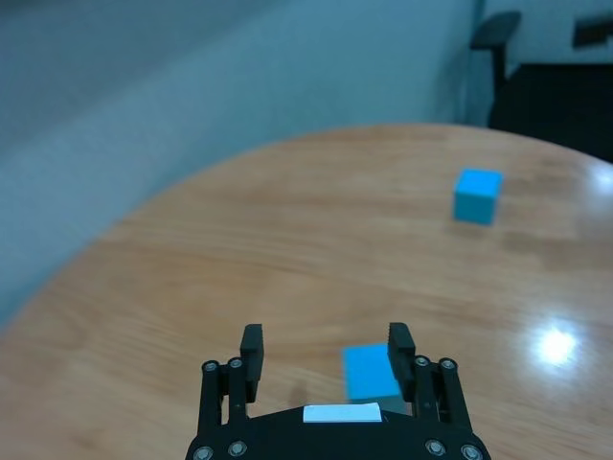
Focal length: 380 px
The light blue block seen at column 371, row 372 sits 20 centimetres from the camera.
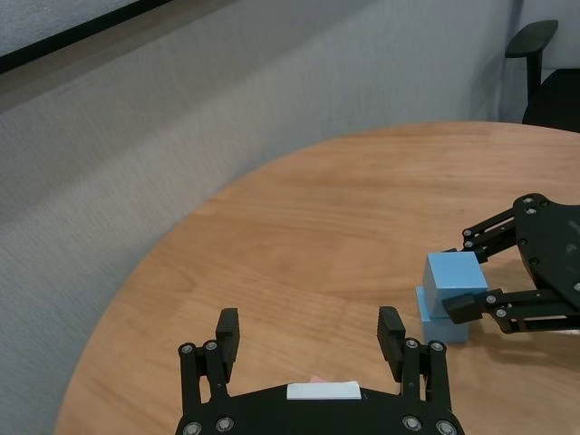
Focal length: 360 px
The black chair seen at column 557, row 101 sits 98 centimetres from the camera.
